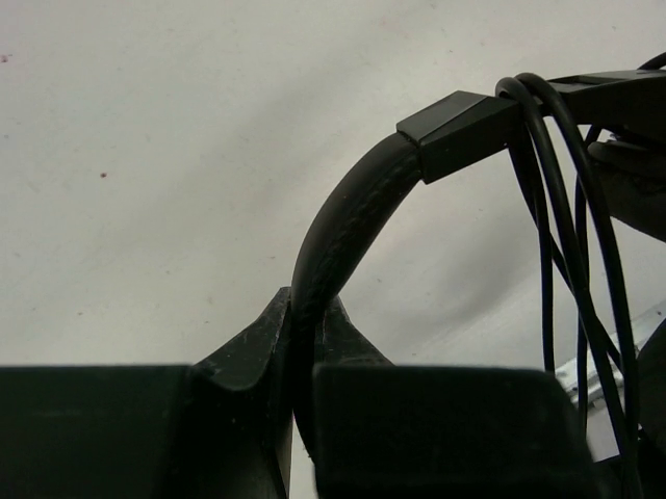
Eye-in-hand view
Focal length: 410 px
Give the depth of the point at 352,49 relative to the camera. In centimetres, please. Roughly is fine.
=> 32 cm
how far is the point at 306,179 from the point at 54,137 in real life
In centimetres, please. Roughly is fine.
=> 23 cm
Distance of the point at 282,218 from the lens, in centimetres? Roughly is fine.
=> 34 cm
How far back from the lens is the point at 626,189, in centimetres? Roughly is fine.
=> 11 cm
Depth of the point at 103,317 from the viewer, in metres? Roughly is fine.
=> 0.36 m
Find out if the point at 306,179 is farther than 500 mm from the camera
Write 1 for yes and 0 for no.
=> 0
